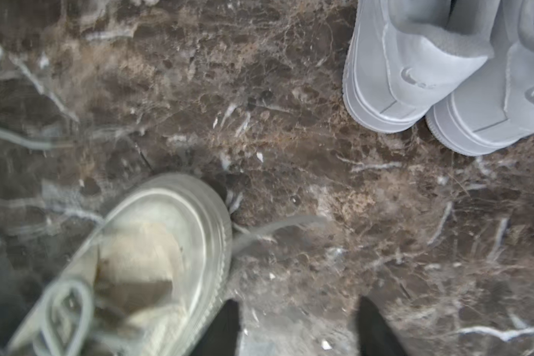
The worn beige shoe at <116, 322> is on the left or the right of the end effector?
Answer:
left
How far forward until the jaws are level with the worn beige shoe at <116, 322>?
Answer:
roughly 1.5 in
